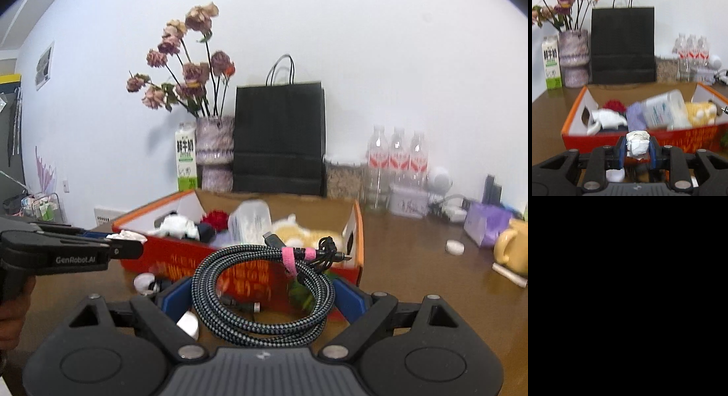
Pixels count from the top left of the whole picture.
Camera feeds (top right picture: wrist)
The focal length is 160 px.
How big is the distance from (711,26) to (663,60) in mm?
376

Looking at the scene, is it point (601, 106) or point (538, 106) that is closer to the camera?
point (601, 106)

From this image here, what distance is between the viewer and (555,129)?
347 millimetres

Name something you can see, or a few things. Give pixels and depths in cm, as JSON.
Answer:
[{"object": "red box", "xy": [597, 141], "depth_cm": 20.9}, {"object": "matte black paper bag", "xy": [622, 44], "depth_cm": 60.3}, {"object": "mottled purple vase", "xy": [573, 57], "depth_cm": 58.7}, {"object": "white crumpled tissue", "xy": [638, 143], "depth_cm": 12.5}]

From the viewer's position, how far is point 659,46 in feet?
2.375

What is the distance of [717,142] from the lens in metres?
0.241

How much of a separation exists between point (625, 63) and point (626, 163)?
0.465 m

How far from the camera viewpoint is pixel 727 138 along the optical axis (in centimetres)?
23.9

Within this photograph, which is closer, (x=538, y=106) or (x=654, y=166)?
(x=654, y=166)

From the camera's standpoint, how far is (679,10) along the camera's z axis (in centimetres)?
65.8

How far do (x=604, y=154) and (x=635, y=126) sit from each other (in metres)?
0.255

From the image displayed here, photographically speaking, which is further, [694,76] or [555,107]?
[694,76]

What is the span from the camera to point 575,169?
0.081 metres

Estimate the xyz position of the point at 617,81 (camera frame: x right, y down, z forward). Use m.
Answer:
(-0.053, -0.068, 0.646)

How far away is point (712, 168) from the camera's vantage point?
66 millimetres

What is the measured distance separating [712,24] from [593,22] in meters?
0.613

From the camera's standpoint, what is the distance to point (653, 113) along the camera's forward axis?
0.313 meters

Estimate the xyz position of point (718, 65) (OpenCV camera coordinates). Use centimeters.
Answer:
(46.3, -17.2, 70.9)
